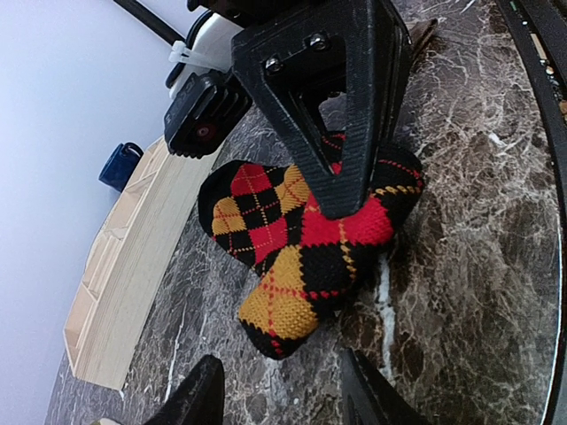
(1) Depth of pixel (478, 141) from the viewer in millimeters?
Solution: 123 mm
(2) Are the camera and pixel (427, 148) separated by more than 65 mm?
Solution: yes
(3) Does pixel (396, 23) appear deeper in the image than pixel (206, 403)?
Solution: yes
